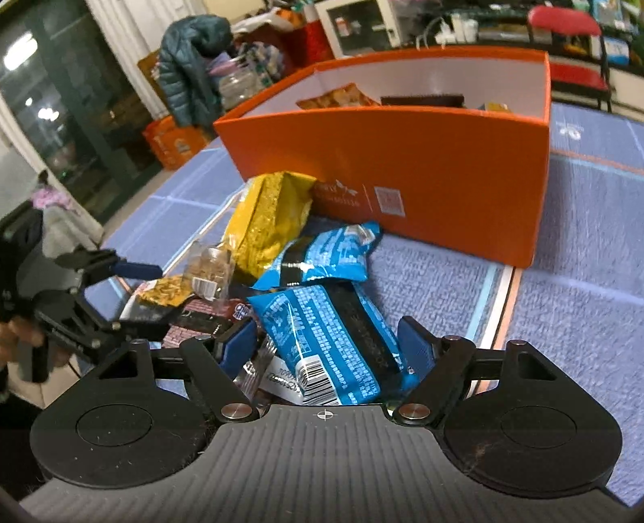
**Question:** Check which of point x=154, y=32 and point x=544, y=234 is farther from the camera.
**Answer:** point x=154, y=32

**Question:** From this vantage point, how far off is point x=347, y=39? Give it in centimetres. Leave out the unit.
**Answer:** 146

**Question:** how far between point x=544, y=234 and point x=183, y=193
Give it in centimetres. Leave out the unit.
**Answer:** 49

